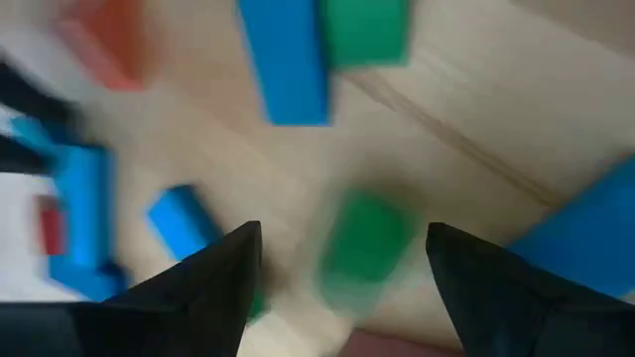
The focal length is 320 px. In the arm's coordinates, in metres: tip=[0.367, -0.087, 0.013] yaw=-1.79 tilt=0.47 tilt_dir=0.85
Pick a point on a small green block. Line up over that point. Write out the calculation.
Small green block: pixel (365, 239)
Where the gripper would land: (359, 230)
Gap right in the image ~ 0.003 m
Gap up in the image ~ -0.003 m
Image right, in the arm's axes = (cos(yaw), sin(yaw)) = (cos(-1.79), sin(-1.79)) = (-0.217, -0.976)
Image up, in the arm's axes = (-sin(yaw), cos(yaw)) = (0.976, -0.217)
Move = gap right * image right + gap up * image up = 0.003 * (-0.217, -0.976) + (-0.003) * (0.976, -0.217) = (-0.004, -0.002) m
Goal = tip + move = (0.367, -0.087) + (-0.004, -0.002) = (0.363, -0.089) m
Length of the move = sqrt((-0.004)**2 + (-0.002)**2) = 0.004 m
Lined up already (within 0.02 m)? 0.004 < 0.02, so yes
